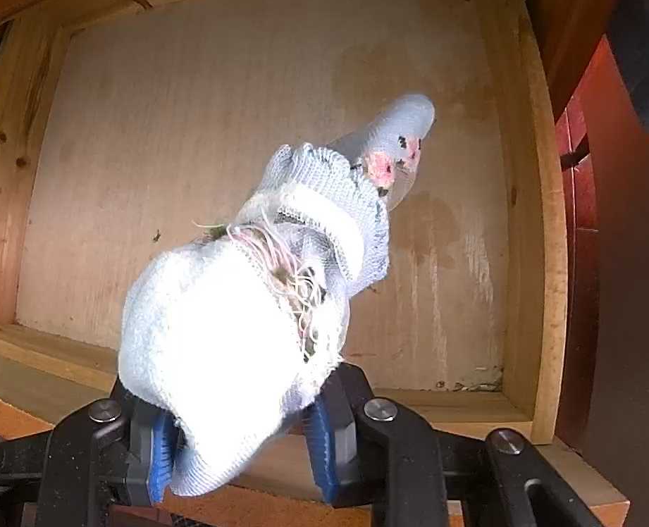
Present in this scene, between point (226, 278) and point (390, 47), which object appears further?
point (390, 47)

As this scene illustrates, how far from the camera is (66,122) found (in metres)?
0.291

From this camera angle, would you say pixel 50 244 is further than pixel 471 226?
Yes

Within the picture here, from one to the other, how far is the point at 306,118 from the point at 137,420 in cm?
21.2

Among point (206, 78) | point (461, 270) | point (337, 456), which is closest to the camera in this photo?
point (337, 456)

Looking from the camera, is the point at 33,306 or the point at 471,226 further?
the point at 33,306

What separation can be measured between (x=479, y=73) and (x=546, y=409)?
18.6 centimetres

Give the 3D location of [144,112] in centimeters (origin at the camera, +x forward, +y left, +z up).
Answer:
(27.6, 12.6, 10.7)

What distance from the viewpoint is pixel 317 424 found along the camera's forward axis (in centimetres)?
8.4

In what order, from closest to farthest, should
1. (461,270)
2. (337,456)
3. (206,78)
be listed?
1. (337,456)
2. (461,270)
3. (206,78)

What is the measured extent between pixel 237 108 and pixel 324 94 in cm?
5.7

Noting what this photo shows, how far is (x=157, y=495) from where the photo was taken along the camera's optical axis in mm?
69

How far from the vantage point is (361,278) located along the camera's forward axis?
4.21 inches

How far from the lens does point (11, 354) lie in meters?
0.194

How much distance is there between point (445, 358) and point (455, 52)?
175mm

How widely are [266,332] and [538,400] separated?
11.8 centimetres

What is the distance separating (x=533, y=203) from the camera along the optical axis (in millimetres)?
167

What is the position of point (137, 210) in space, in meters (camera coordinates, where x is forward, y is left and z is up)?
(0.266, 0.123, 0.034)

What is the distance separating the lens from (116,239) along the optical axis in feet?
0.875

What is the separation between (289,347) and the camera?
8.3 centimetres

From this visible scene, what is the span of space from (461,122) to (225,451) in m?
0.213

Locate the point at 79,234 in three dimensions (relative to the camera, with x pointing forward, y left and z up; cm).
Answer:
(27.4, 17.3, 1.8)

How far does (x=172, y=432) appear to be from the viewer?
0.258 ft
